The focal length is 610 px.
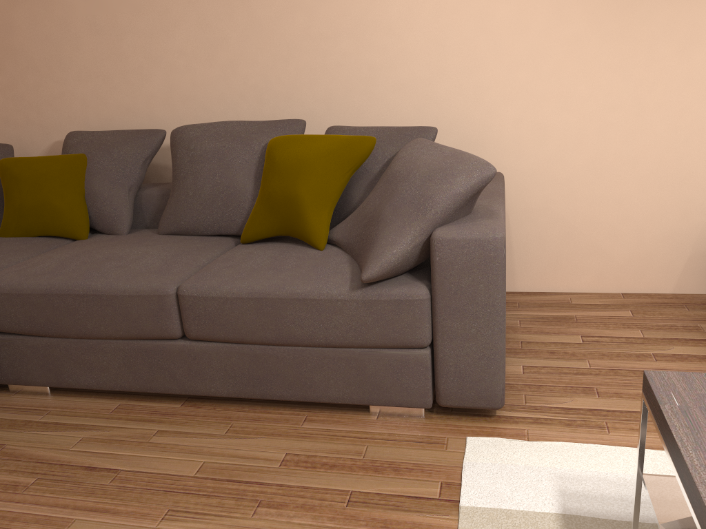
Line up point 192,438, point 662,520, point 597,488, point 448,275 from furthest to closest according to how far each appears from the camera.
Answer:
point 192,438, point 448,275, point 597,488, point 662,520

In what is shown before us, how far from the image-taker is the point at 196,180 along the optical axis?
3.11 m

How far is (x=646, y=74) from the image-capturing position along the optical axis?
3.12 m

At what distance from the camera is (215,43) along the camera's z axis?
11.7 ft

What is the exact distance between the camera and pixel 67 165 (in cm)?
339

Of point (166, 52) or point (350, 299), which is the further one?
point (166, 52)

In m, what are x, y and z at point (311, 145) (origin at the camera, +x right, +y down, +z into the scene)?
(-0.19, -0.55, 2.81)

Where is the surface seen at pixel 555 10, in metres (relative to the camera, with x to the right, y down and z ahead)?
(1.03, -1.30, 3.13)

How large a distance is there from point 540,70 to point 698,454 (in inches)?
98.2

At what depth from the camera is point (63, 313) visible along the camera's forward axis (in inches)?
102

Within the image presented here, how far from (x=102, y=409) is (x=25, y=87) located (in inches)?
95.5

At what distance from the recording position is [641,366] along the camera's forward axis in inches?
105

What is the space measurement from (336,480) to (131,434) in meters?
0.91

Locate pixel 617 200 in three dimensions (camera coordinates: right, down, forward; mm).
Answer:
(1446, -349, 3344)

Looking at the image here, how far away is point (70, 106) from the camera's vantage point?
3912 mm

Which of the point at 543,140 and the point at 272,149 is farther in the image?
the point at 543,140

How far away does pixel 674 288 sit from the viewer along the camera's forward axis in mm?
3420

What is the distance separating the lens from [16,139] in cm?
408

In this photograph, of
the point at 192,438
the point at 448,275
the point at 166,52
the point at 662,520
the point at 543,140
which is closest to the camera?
the point at 662,520

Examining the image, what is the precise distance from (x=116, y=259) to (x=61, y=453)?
2.83 ft

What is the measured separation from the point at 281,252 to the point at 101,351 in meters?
0.88

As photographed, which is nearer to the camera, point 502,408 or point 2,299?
point 502,408

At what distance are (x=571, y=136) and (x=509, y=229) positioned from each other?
608 mm
